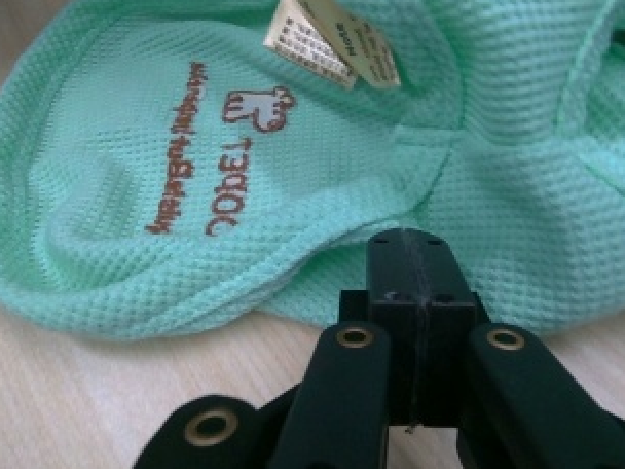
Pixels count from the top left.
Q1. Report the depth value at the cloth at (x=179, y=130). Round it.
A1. 15 centimetres

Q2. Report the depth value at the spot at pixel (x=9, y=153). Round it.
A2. 15 centimetres

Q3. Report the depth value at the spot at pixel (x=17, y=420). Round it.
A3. 11 centimetres

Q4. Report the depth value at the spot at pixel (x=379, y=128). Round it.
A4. 14 centimetres

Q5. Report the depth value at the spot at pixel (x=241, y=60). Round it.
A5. 16 centimetres

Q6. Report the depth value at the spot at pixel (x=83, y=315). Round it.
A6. 12 centimetres

